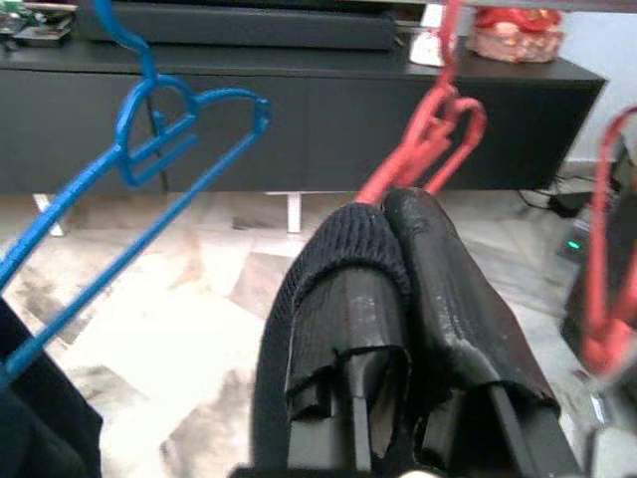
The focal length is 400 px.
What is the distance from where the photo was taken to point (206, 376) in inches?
35.86

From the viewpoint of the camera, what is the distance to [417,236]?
0.07m

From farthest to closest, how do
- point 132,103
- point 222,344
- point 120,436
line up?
point 222,344, point 120,436, point 132,103

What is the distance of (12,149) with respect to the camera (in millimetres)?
943

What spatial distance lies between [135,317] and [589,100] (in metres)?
1.30

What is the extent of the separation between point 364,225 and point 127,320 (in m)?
1.08

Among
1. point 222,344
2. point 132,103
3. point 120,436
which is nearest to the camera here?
point 132,103

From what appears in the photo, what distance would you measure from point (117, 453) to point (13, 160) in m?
0.71

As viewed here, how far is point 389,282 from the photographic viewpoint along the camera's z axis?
0.205 ft

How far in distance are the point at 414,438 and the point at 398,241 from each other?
33 millimetres

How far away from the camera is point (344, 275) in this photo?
6.2 cm

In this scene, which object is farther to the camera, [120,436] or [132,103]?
[120,436]

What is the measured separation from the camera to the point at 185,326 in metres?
1.01

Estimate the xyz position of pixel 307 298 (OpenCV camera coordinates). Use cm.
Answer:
(-0.2, 1.0, 6.5)

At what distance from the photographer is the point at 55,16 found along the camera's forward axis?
1019 mm

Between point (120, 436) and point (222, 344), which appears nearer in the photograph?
point (120, 436)

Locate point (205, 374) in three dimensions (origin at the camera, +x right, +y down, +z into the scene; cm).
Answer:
(-25.5, 31.7, 91.5)

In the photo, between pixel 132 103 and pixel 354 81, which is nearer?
pixel 132 103

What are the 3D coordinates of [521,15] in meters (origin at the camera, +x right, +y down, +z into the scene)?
(0.544, -0.589, 1.067)

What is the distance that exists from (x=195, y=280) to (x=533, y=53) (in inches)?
44.13

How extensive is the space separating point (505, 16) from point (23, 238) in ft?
4.07

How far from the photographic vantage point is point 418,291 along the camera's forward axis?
0.06 meters

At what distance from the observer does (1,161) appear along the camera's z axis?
0.96m
